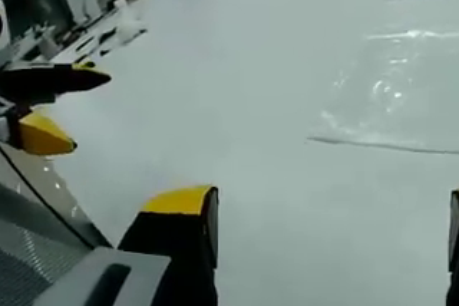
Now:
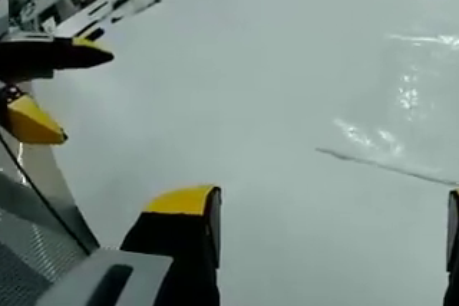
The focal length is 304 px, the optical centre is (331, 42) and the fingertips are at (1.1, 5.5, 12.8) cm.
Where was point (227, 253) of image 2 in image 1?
[224, 254]
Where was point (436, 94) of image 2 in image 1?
[411, 83]
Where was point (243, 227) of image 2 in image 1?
[242, 230]
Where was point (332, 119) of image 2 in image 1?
[317, 114]
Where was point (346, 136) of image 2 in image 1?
[332, 125]
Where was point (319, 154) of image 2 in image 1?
[309, 143]
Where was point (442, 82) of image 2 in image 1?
[415, 73]
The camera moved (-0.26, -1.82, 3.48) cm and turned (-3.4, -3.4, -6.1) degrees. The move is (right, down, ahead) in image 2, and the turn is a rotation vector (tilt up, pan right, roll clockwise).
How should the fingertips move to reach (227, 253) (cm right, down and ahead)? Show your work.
Match in image 1: (224, 254)
Lens distortion: too large to triangulate
Depth ≈ 18.2 cm
Right of the camera ≈ -8.0 cm
Down from the camera ≈ 16.1 cm
From the fingertips = (right, down, depth) - fingertips = (-8.0, 16.1, 18.2) - (1.1, 5.5, 12.8) = (-9.1, 10.6, 5.4) cm
If I closed now, would that point be between the fingertips? no
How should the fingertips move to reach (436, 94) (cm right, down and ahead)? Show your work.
Match in image 1: (411, 83)
Lens distortion: too large to triangulate
Depth ≈ 30.4 cm
Right of the camera ≈ 11.1 cm
Down from the camera ≈ 5.4 cm
From the fingertips = (right, down, depth) - fingertips = (11.1, 5.4, 30.4) - (1.1, 5.5, 12.8) = (10.0, -0.1, 17.6) cm
If I closed now, would that point be between the fingertips? no
